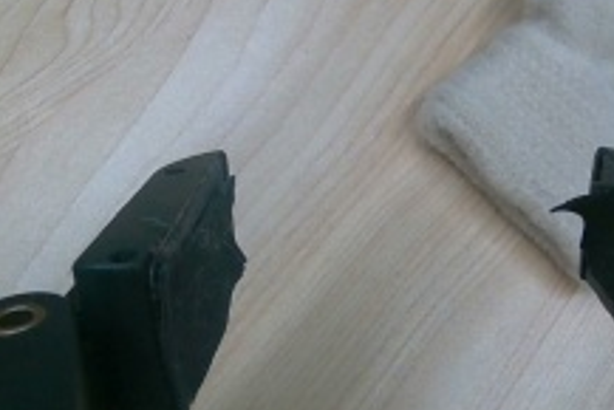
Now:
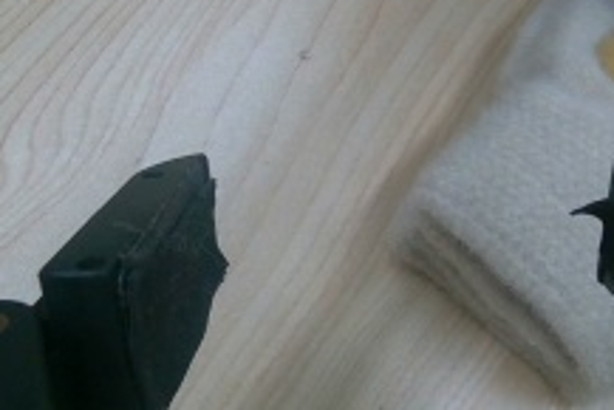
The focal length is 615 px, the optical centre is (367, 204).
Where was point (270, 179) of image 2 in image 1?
[309, 65]
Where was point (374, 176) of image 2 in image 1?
[406, 72]
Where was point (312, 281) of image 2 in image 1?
[343, 156]
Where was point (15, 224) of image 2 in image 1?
[74, 81]
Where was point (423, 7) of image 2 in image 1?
out of view
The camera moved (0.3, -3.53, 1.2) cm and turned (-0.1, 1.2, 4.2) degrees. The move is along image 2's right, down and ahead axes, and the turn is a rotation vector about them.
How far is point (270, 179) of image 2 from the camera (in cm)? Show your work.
Match in image 1: (309, 65)
Lens distortion: small
With the camera's turn undone = (309, 65) rotated by (0.1, -1.2, -4.2) degrees = (286, 69)
Disparity in y = 69 - 179 = -110 px
Pixels from centre = 69 - 204 = -135 px
Depth = (focal length · move down - pixels from centre · move ahead) / disparity = (615 · (-3.53) - (-135) · 1.2) / (-110) = (-2170.95 - (-162)) / (-110) = -2008.95 / (-110) = 18.3 cm
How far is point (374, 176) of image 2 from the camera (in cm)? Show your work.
Match in image 1: (406, 72)
Lens distortion: small
With the camera's turn undone = (406, 72) rotated by (0.1, -1.2, -4.2) degrees = (383, 69)
Disparity in y = 69 - 176 = -107 px
Pixels from centre = 69 - 204 = -135 px
Depth = (focal length · move down - pixels from centre · move ahead) / disparity = (615 · (-3.53) - (-135) · 1.2) / (-107) = (-2170.95 - (-162)) / (-107) = -2008.95 / (-107) = 18.8 cm
